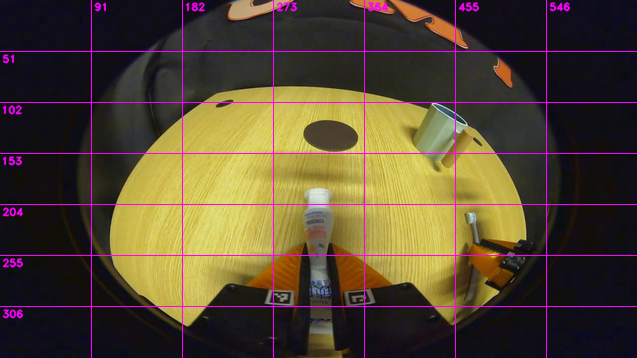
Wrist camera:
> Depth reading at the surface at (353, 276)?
approx. 8.3 centimeters
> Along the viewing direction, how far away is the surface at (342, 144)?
approx. 21.7 centimeters
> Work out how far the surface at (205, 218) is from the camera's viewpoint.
approx. 14.0 centimeters
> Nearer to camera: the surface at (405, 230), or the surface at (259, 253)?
the surface at (259, 253)
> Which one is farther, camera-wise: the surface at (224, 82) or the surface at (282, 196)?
the surface at (224, 82)
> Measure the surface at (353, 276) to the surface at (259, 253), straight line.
approx. 8.7 centimeters
